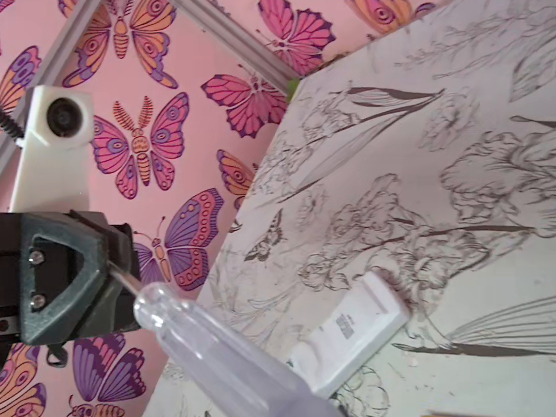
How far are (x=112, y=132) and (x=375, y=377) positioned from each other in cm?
54.3

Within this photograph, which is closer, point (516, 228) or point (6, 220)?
point (6, 220)

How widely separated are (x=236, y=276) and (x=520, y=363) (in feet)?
1.241

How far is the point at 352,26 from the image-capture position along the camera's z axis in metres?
0.667

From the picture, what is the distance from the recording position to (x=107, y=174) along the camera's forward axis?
65.2 centimetres

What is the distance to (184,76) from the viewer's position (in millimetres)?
731

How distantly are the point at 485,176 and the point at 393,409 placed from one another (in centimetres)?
18.5

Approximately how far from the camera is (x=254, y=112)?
31.81 inches

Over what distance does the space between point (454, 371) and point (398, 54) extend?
0.384m

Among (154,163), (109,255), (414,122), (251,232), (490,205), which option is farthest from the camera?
(154,163)

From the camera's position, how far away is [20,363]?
1.878 ft

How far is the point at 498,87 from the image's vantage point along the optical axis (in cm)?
40.4

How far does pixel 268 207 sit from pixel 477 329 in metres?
0.363

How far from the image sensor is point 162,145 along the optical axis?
0.706 meters

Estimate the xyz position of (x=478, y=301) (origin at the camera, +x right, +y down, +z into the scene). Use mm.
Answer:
(132, 61, 316)

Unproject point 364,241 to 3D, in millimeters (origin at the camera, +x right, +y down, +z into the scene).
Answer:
(79, 31, 431)

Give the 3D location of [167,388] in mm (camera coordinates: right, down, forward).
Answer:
(-172, 260, 590)

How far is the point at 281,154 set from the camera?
68.3 cm

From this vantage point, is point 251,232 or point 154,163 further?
point 154,163

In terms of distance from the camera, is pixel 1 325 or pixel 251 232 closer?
pixel 1 325

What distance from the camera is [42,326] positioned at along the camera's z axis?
174 millimetres

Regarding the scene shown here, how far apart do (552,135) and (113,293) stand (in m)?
0.326

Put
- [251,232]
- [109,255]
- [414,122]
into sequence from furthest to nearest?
[251,232] → [414,122] → [109,255]
